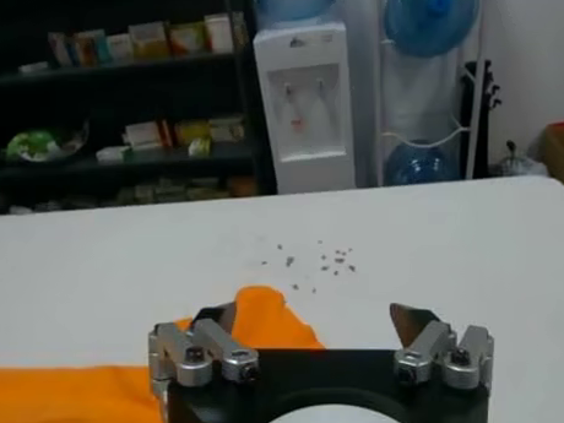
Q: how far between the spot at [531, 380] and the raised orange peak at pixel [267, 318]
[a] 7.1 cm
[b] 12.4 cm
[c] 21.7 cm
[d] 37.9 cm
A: c
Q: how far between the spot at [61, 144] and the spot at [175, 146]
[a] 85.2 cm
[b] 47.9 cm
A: b
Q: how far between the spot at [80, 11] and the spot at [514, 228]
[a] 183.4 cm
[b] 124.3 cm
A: a
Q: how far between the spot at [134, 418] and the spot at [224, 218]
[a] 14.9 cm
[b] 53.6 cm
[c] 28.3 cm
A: c
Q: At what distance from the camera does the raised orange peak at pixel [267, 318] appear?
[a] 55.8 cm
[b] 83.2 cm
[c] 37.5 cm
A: c
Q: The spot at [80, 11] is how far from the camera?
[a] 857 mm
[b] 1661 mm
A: b
